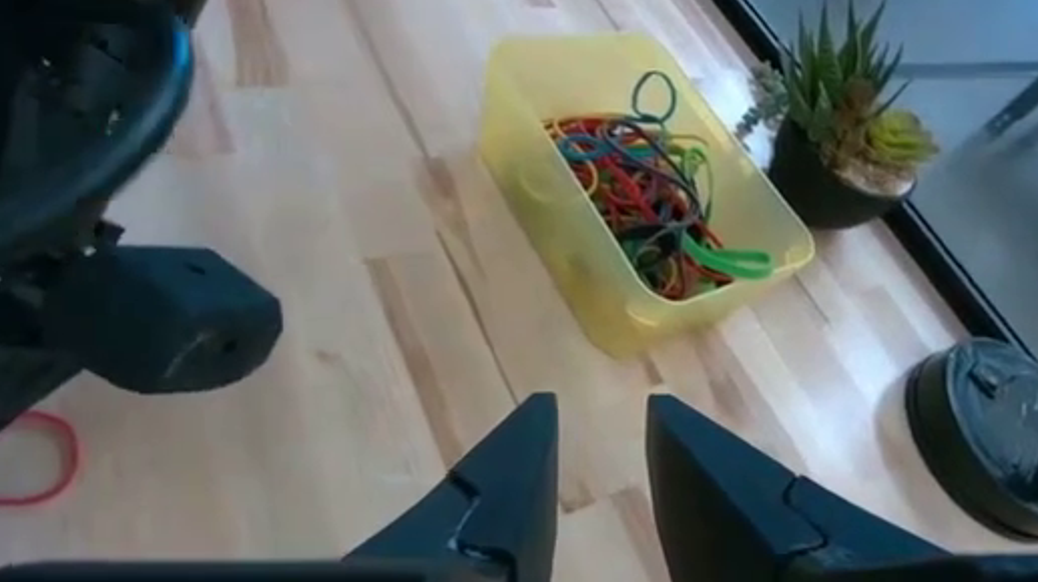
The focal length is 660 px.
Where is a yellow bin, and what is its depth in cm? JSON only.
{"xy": [559, 221], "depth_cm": 34.3}
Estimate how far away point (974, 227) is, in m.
2.256
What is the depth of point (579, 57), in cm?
40.3
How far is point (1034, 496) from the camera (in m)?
0.372
